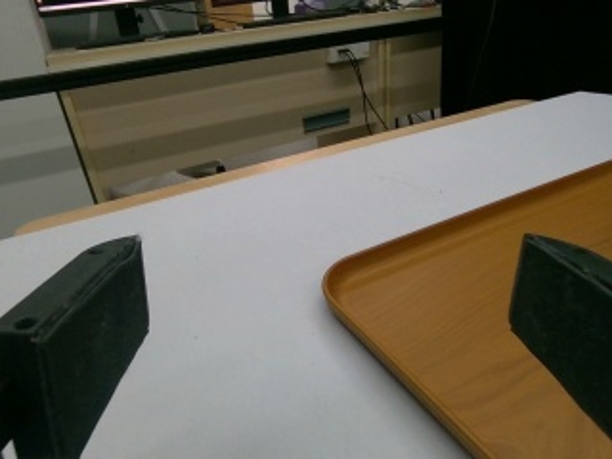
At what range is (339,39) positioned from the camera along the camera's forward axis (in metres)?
1.15

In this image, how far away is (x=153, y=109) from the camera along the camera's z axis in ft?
4.22

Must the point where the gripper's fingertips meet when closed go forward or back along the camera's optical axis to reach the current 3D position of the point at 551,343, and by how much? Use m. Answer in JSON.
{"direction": "back", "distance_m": 0.025}

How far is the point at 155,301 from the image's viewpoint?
260mm

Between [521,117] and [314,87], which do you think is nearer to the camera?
[521,117]

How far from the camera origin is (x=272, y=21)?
150.8 centimetres

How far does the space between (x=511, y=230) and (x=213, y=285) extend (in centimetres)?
20.9

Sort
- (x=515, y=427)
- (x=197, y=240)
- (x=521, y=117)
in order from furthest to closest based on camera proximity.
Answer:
1. (x=521, y=117)
2. (x=197, y=240)
3. (x=515, y=427)

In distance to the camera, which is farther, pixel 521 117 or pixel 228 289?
pixel 521 117

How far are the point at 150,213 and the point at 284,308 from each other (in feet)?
0.68

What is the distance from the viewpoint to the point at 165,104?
129.6 centimetres

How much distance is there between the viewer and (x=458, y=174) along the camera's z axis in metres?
0.40

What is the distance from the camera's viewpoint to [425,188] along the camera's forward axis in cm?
38.3

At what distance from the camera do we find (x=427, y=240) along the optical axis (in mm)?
286

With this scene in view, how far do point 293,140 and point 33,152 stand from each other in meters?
0.85

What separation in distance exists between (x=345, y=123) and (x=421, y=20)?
1.533 feet

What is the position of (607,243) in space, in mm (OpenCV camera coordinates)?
(191, 9, 272)

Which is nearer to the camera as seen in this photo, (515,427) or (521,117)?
(515,427)

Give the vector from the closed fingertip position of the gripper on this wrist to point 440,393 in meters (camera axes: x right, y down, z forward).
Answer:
(0.054, 0.063, 0.067)

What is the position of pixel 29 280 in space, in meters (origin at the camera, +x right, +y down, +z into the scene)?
(-0.204, 0.037, 0.293)

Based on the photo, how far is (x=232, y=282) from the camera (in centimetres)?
27.2

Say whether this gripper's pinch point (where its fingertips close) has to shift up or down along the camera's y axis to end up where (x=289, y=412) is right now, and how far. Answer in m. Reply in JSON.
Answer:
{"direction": "down", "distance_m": 0.072}

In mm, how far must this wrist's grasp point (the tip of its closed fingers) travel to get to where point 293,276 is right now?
161

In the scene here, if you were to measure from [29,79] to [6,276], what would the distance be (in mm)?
741

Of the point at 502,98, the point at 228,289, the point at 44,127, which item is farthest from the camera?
the point at 502,98

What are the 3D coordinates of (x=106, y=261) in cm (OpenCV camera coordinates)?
(-3.9, 0.6, 7.8)

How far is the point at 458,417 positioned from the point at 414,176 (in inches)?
10.87
